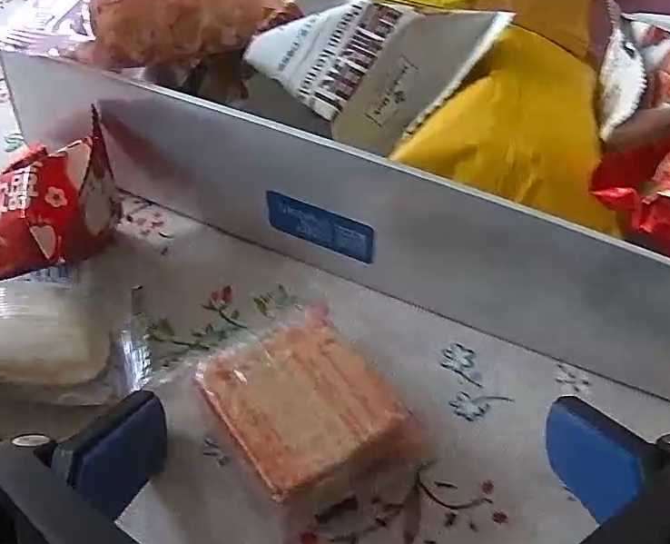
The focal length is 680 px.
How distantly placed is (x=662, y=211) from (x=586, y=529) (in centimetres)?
7.9

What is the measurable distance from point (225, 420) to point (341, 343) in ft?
0.10

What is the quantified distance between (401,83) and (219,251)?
72 millimetres

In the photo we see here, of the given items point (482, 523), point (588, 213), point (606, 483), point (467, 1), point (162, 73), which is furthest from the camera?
point (467, 1)

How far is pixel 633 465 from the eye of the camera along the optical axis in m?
0.10

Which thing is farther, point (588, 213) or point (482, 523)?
point (588, 213)

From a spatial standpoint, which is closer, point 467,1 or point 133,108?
point 133,108

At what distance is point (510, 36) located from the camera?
191 mm

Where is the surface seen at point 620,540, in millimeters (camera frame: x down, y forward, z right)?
(30, 66, 31)

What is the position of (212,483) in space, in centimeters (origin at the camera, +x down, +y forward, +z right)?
(4.9, 14.9, -2.8)

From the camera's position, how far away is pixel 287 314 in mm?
183

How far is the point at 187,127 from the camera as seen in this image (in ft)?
0.58

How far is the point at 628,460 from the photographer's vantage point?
97mm

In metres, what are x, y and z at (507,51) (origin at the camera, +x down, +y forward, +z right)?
(-0.065, 0.187, 0.051)

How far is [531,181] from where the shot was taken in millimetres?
172

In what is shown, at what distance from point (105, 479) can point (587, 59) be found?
0.648 feet

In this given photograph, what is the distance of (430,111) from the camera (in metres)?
0.18

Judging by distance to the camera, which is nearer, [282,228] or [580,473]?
[580,473]

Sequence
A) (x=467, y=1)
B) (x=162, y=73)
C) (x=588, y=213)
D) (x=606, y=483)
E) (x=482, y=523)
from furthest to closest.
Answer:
1. (x=467, y=1)
2. (x=162, y=73)
3. (x=588, y=213)
4. (x=482, y=523)
5. (x=606, y=483)

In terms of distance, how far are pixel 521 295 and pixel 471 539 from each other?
0.06m

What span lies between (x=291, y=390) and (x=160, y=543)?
1.83 inches

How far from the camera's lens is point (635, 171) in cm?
16.7

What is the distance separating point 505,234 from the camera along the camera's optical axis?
15.3cm
